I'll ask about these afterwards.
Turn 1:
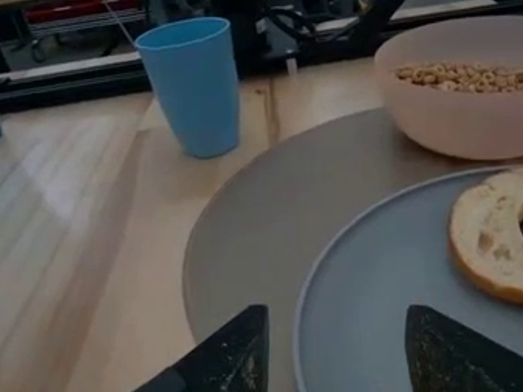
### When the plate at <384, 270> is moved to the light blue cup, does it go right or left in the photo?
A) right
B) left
B

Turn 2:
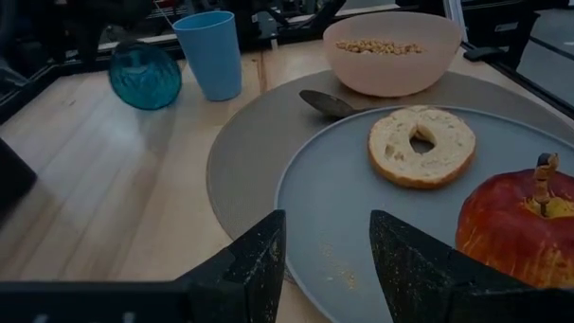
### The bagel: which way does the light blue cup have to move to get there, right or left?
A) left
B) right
B

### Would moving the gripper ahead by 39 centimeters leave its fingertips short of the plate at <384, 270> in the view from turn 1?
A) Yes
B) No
B

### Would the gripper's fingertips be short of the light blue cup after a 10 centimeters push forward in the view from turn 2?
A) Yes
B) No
A

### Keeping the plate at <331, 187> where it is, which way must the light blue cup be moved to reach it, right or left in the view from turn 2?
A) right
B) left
A

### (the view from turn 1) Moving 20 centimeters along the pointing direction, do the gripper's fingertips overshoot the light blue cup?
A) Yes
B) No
B

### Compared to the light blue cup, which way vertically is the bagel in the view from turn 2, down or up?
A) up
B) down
B

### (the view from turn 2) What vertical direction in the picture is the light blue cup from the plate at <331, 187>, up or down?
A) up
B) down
A

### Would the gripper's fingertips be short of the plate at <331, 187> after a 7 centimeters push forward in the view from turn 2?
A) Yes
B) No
A

